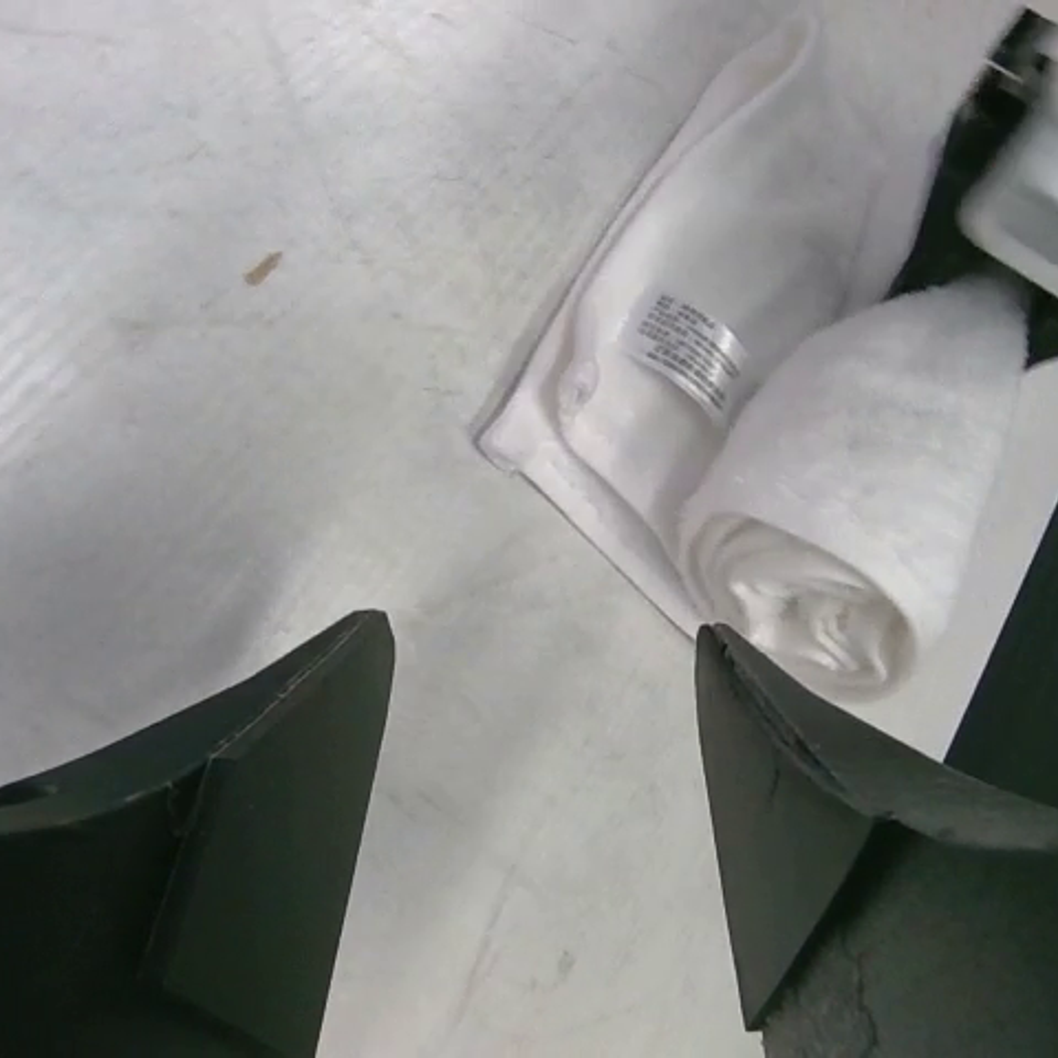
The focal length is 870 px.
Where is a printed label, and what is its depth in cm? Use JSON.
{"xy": [688, 347], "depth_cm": 30.4}
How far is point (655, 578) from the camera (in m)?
0.300
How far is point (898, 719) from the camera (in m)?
0.379
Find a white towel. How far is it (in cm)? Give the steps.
Location: (829, 523)
Edge pixels: (759, 397), (974, 527)
Apparent size = sqrt((974 - 759)^2 + (527 - 397)^2) = 251 px
Actual size: about 7.3 cm
Distance = focal length * actual size / apparent size = 870 * 7.3 / 251 = 25.3 cm
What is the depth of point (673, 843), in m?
0.307
